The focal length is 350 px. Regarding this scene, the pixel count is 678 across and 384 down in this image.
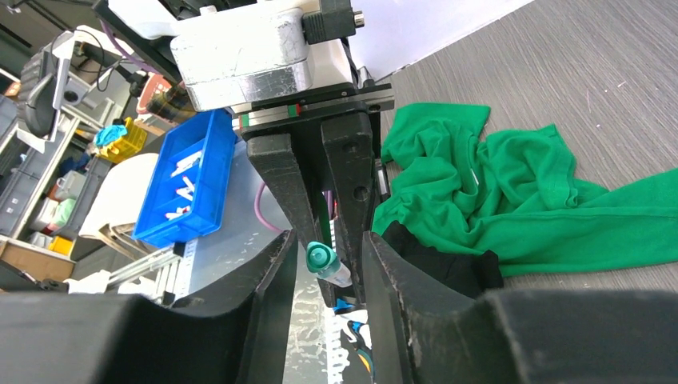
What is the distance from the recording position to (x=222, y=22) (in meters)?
0.10

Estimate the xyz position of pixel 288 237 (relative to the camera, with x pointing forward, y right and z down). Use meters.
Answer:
(0.131, -0.018, 0.015)

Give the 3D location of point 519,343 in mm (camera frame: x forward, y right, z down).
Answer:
(31, 17, 14)

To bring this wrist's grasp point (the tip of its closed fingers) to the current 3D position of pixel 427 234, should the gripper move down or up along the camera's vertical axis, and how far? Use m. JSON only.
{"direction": "down", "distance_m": 0.031}

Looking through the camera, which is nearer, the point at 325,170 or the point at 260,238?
the point at 325,170

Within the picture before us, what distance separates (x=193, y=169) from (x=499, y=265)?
2.209ft

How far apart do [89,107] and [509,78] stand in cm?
431.8

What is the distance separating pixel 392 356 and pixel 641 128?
497 millimetres

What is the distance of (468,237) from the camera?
1.359 feet

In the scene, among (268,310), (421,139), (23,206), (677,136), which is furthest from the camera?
(23,206)

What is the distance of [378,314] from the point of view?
0.09 meters

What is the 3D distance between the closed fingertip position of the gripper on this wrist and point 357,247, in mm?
52

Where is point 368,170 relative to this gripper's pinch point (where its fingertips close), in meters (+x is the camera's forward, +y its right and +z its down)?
(0.022, 0.020, -0.031)

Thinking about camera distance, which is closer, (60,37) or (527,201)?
(527,201)

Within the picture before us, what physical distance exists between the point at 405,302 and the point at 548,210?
0.38m

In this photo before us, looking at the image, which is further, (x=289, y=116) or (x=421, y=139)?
(x=421, y=139)

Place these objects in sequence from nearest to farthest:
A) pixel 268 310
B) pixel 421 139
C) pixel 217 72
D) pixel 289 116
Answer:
1. pixel 268 310
2. pixel 217 72
3. pixel 289 116
4. pixel 421 139

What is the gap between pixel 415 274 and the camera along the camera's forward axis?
0.310ft

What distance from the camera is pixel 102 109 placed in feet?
12.28

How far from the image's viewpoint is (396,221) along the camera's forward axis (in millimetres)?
430

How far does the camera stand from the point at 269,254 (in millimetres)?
111

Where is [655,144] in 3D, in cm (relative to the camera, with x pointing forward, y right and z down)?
(38.8, 36.3, -5.9)

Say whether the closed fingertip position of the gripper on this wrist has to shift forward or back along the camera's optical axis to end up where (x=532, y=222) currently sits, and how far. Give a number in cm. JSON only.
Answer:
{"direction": "forward", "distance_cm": 23.0}

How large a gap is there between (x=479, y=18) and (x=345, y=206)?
0.62 meters

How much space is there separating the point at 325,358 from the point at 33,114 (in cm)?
58.4

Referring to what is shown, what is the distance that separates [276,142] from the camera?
0.16m

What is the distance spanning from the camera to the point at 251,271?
0.315 ft
